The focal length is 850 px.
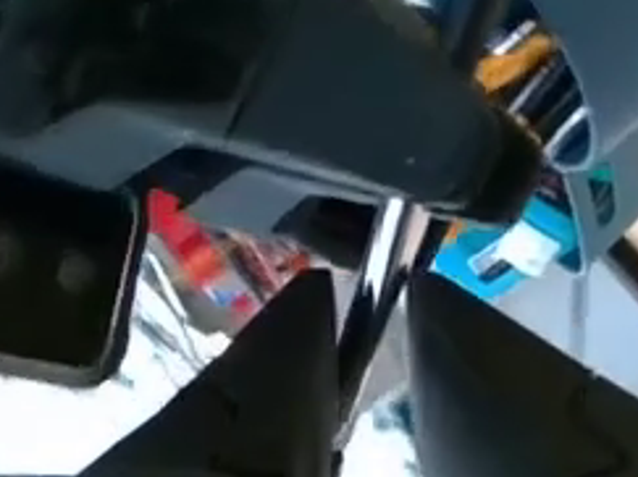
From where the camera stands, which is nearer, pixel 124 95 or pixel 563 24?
pixel 124 95

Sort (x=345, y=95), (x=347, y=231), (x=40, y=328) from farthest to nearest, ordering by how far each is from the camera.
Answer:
(x=347, y=231) → (x=40, y=328) → (x=345, y=95)

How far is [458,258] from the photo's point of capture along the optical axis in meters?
0.465

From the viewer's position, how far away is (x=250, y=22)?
0.109m

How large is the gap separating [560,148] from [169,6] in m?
0.170

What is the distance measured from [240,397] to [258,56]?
5.2 centimetres

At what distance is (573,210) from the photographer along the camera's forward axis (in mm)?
412

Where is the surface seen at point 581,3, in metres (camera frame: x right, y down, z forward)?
(0.065, -0.058, 0.206)

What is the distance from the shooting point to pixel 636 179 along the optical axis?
42.5cm

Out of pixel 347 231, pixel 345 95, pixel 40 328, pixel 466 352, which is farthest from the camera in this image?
pixel 347 231

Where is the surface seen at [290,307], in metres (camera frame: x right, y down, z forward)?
(-0.003, 0.007, 0.093)

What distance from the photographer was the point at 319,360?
82 mm

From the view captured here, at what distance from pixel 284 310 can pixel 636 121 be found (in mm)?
171

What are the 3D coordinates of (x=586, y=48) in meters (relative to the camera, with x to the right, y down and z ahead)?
(0.066, -0.047, 0.209)

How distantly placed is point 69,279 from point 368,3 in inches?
4.05

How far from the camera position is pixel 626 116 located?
0.226 m

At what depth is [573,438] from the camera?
6.5 centimetres

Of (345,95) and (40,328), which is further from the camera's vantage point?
(40,328)

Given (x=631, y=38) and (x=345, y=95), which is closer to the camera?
(x=345, y=95)

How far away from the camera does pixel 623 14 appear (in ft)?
0.690

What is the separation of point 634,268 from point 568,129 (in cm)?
37.6

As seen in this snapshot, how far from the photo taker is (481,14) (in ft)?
0.366
